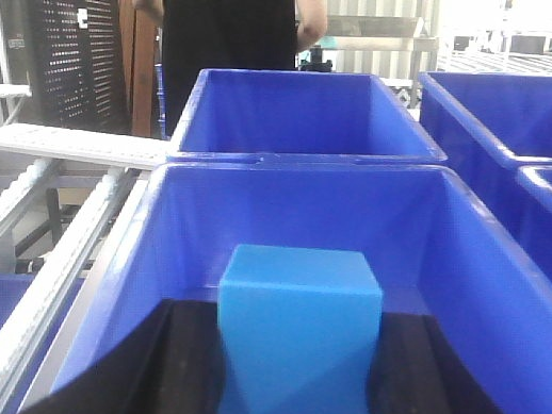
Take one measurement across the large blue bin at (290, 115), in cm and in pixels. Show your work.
Real size ≈ 33.2 cm
Endpoints: (183, 115), (411, 117)
Size in pixels = sqrt((411 - 183)^2 + (117 - 115)^2) = 228 px
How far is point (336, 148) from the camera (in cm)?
105.1
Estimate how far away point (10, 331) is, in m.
0.610
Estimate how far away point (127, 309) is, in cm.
40.6
